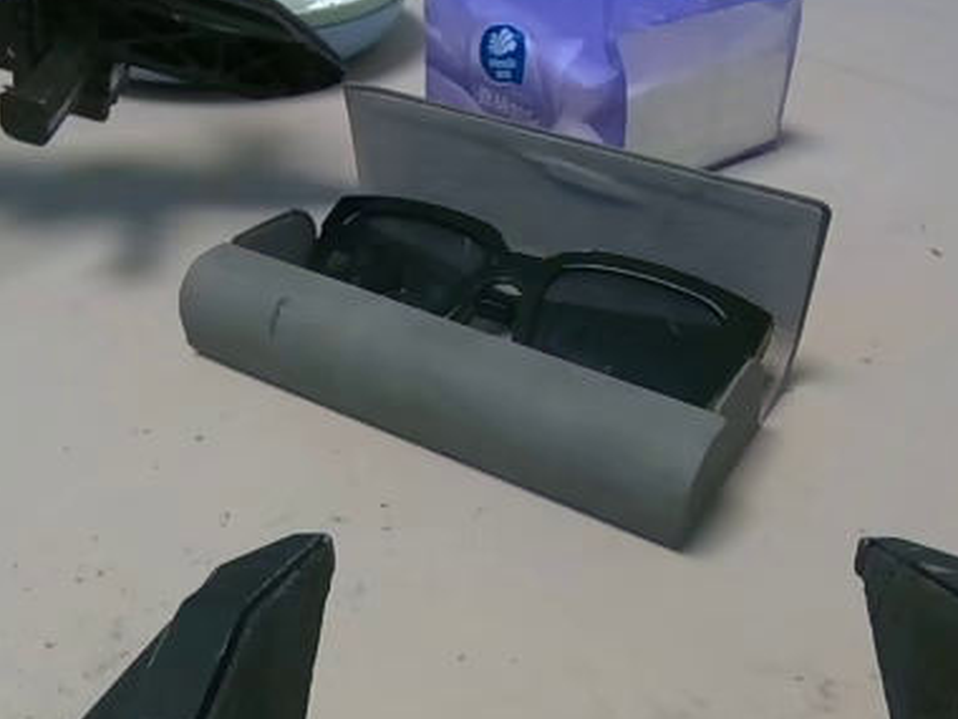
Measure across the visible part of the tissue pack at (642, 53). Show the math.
Real size ≈ 14.5 cm
Edge pixels: (427, 16), (787, 79)
Size in pixels = √((787 - 427)² + (79 - 16)²) = 365 px
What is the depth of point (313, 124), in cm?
40.9
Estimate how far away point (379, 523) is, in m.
0.229
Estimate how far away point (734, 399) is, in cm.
23.6
